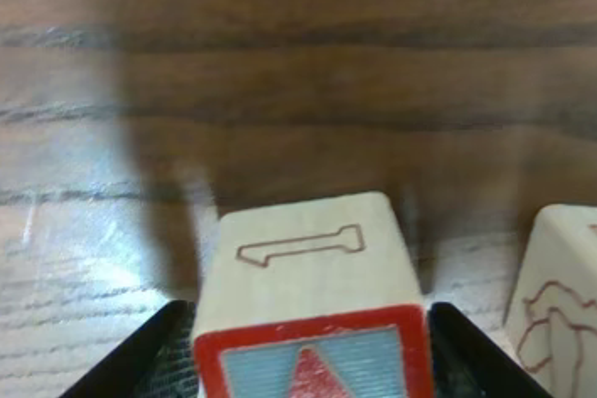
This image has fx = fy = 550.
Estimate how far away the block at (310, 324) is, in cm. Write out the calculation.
Actual size ≈ 2.9 cm
Opposite edges: (194, 337), (422, 312)
Size in the image = √((422 − 194)² + (337 − 312)²) = 229 px
Depth = focal length × actual size / size in the image = 550 × 2.9 / 229 = 7.0 cm
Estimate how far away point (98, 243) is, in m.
0.10
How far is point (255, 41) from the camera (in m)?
0.08
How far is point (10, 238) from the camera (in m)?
0.10
